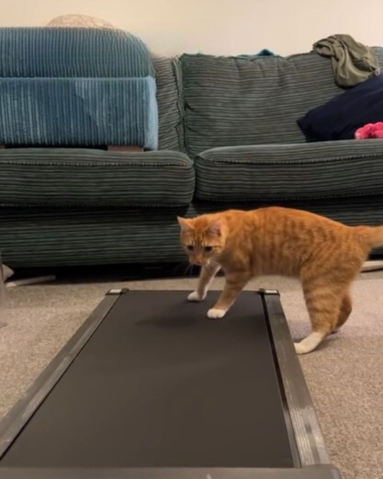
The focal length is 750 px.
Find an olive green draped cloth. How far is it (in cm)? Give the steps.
Position in the image: (348, 59)
Endpoints: (319, 40), (374, 75)
Span in the image = √((374 − 319)² + (75 − 40)²) = 65 px
True span ≈ 36.8 cm
Distance from the camera = focal length × true span / span in the image = 750 × 36.8 / 65 = 424.6 cm
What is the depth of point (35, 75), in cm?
375.6
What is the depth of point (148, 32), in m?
4.545
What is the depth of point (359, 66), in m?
4.229
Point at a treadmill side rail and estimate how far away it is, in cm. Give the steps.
Position in the image: (295, 388)
Endpoints: (269, 294), (317, 464)
Span in the image = √((317 − 269)² + (464 − 294)²) = 177 px
True span ≈ 48.5 cm
Distance from the camera = focal length × true span / span in the image = 750 × 48.5 / 177 = 205.5 cm
